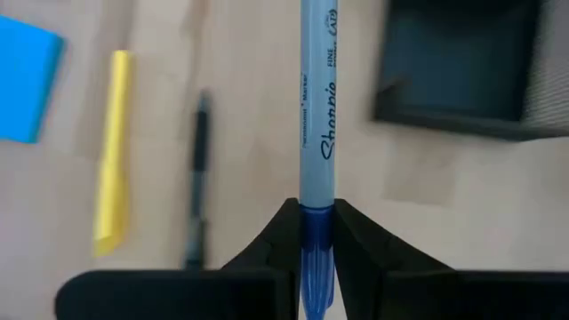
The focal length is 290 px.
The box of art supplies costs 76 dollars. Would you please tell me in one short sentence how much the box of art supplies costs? The box of art supplies costs 76 dollars.
From this vantage point, how far off is the point at 159,115? Reply in plain English. Its depth is about 0.200 m.
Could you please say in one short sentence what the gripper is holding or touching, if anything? The gripper is holding a Sharpie marker.
Say which is more distant from the camera: the blue-grey Sharpie near 317,106 or the point at 20,84. Reply in plain English. Looks like the point at 20,84.
Give me the depth of the point at 381,99. Reply in plain English. Maybe 0.193 m.
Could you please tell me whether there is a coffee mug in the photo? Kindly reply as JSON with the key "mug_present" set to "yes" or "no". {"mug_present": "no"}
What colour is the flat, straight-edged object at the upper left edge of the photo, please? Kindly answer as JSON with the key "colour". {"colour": "blue"}
